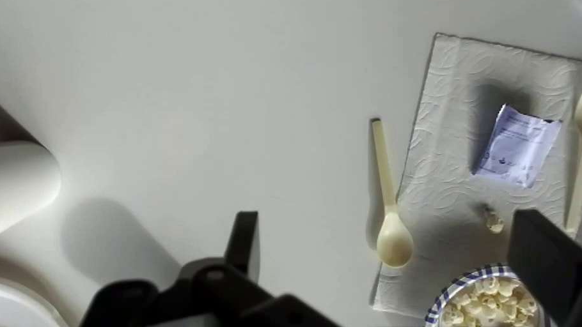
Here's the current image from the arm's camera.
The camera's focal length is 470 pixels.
(1) Work out how far the paper towel at (456, 100) is from the camera's viewpoint.
Solution: 43.8 cm
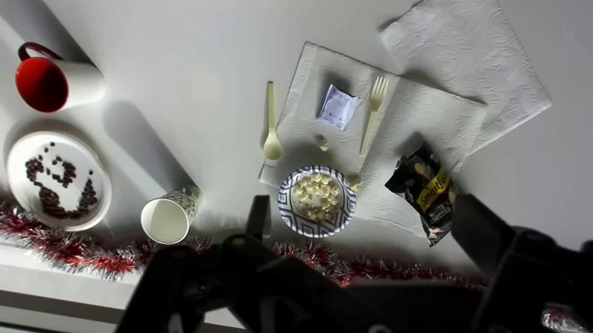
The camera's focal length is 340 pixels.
(2) Work out how far the pale yellow plastic spoon at (272, 144) is from the camera's viewpoint.
Solution: 65.7 cm
